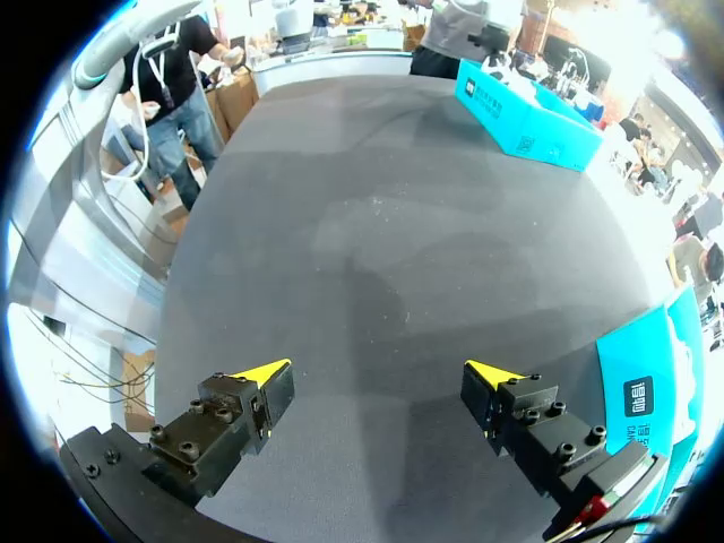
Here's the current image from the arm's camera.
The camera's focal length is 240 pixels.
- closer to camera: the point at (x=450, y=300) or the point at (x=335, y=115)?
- The point at (x=450, y=300).
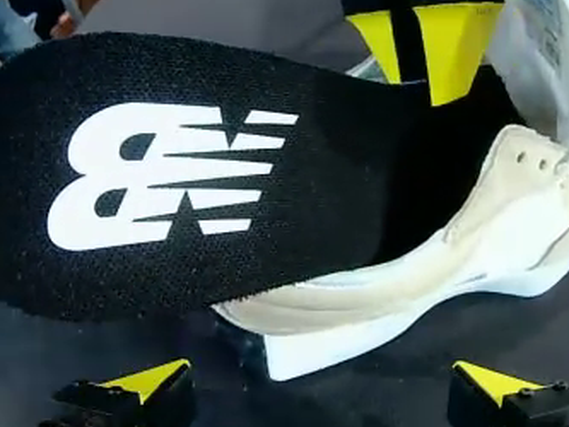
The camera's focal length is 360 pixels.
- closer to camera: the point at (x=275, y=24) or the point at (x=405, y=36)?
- The point at (x=405, y=36).
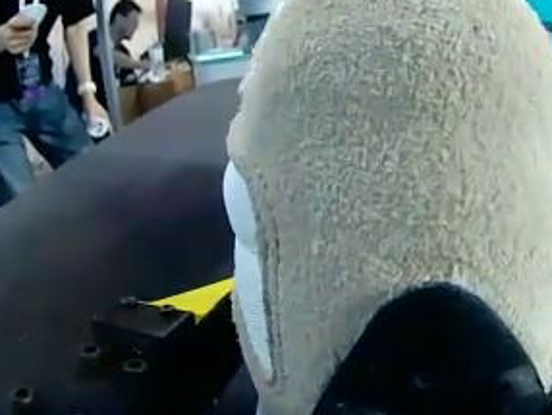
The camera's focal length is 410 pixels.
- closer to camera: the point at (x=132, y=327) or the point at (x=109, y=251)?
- The point at (x=132, y=327).
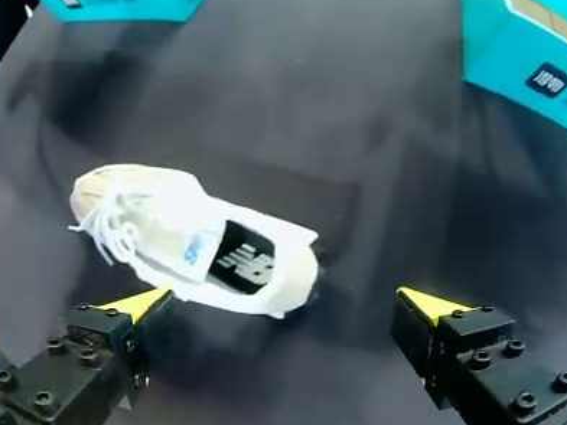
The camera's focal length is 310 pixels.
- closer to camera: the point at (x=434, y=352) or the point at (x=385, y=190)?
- The point at (x=434, y=352).
